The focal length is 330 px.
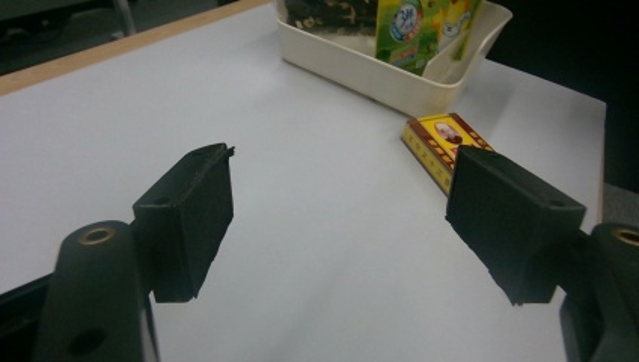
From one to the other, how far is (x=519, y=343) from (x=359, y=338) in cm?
10.1

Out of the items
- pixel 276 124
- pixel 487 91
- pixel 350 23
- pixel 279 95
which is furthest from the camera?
pixel 487 91

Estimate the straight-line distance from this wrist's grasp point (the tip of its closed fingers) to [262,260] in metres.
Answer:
0.134

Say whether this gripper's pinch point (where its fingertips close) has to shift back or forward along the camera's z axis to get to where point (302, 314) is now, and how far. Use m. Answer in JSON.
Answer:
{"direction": "forward", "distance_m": 0.090}

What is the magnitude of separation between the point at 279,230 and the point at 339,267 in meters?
0.051

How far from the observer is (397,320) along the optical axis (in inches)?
7.97

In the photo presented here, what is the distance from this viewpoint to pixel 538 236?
0.074 metres

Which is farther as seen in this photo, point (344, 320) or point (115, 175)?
point (115, 175)

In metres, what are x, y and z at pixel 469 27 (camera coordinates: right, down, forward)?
(0.171, -0.175, 0.370)

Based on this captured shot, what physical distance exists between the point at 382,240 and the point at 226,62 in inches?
11.44

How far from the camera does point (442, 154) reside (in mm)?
281

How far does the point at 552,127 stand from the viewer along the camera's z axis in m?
0.377

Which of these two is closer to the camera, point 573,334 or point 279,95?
point 573,334

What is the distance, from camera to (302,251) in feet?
0.750

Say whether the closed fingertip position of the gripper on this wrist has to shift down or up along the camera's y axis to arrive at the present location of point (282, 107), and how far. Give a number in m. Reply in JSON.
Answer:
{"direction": "up", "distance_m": 0.073}

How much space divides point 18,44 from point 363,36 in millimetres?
1986

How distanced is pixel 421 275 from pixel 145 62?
37.0cm

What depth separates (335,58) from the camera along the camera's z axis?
35.7cm

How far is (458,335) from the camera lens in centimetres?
20.0

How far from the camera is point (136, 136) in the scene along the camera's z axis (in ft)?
0.950

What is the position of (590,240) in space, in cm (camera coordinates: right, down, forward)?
(5.9, 1.3, 7.1)

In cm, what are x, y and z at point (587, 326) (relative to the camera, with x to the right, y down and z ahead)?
(5.3, 2.9, 6.5)

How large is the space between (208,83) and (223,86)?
18 millimetres

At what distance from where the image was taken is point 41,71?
35.0 cm

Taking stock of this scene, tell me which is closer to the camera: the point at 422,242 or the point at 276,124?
the point at 422,242

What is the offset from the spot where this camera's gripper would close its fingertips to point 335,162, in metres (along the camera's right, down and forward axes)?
(0.010, -0.013, 0.187)

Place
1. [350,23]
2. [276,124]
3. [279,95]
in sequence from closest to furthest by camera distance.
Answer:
[276,124]
[279,95]
[350,23]
